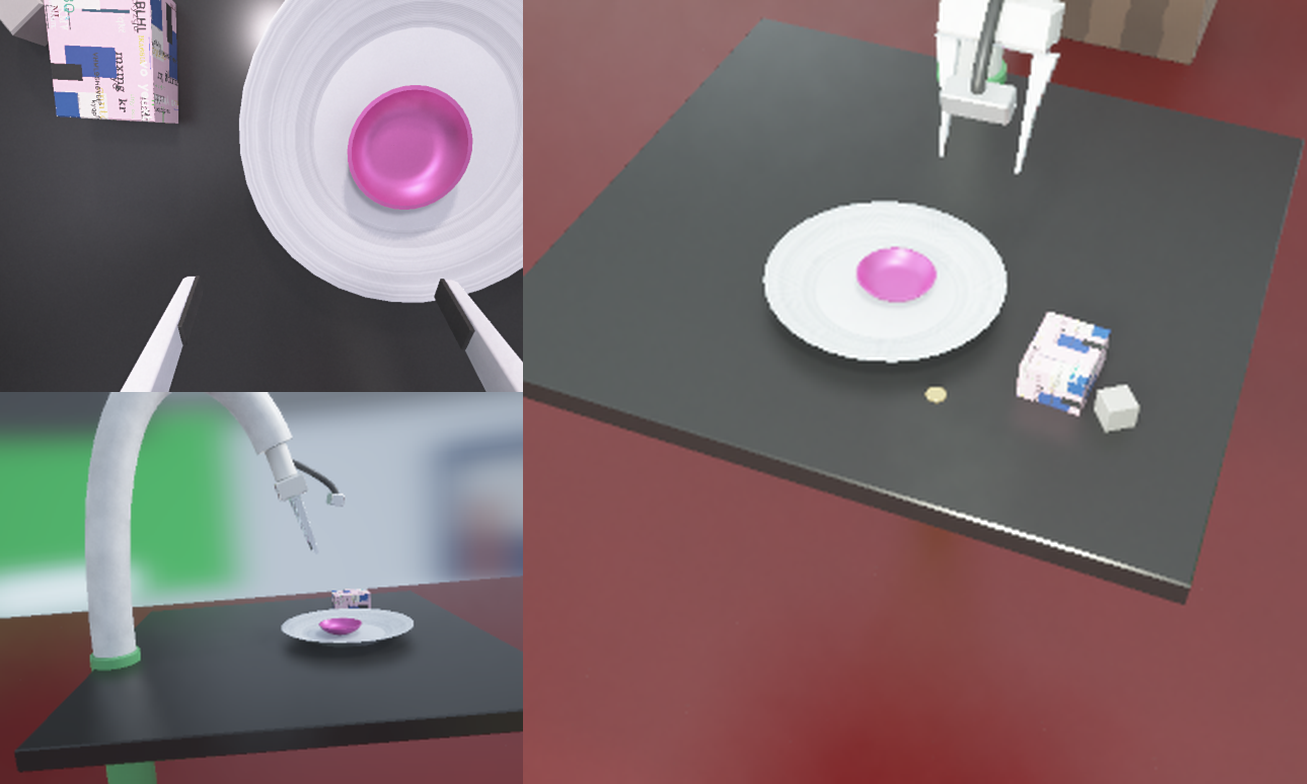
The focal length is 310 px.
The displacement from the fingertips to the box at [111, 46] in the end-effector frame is 118 mm left, 55 mm up and 144 mm forward.
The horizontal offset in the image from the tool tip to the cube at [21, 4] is 182 mm left.
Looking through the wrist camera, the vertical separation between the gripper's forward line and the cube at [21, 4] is 78 mm up.
